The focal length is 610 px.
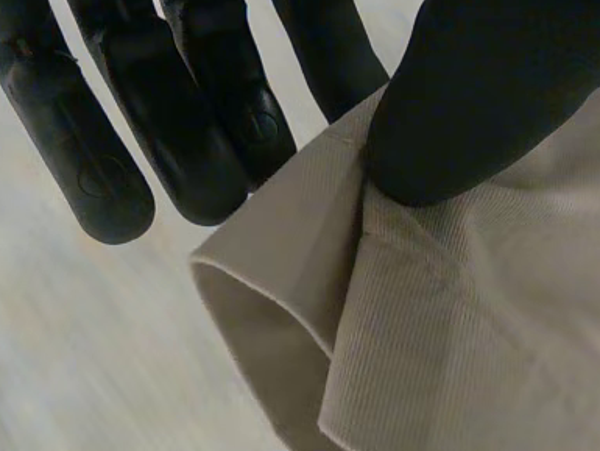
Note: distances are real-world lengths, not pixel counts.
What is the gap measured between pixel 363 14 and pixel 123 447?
19.04 inches

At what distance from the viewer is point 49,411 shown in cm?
55.7

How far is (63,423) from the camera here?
1.824ft

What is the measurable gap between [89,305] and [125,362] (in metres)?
0.065

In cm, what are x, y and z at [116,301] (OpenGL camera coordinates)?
(-17.5, -7.3, -57.4)

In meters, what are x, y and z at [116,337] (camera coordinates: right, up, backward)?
(-0.173, -0.106, -0.570)

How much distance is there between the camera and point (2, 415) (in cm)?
55.4

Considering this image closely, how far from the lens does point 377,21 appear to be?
2.063 feet

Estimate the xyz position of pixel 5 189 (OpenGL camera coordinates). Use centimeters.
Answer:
(-28.6, 3.5, -58.3)

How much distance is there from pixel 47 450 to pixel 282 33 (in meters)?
0.462

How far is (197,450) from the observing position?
55.9cm

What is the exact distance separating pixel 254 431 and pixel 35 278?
25.3 cm

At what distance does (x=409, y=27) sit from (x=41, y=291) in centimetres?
45.0

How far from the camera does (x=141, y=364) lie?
1.862 feet

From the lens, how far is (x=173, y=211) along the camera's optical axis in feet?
1.936

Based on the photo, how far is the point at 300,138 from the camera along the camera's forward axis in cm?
60.9

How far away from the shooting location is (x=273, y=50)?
24.37 inches
